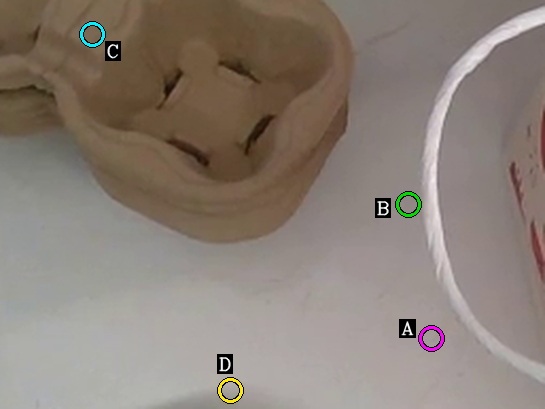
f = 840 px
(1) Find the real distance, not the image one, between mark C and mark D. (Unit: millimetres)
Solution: 170 mm
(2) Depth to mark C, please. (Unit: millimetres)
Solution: 352 mm
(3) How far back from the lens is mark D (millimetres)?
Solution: 398 mm
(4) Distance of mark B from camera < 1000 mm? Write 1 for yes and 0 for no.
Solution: 1
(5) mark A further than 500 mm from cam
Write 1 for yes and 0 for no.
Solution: 0
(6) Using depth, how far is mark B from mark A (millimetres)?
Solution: 68 mm
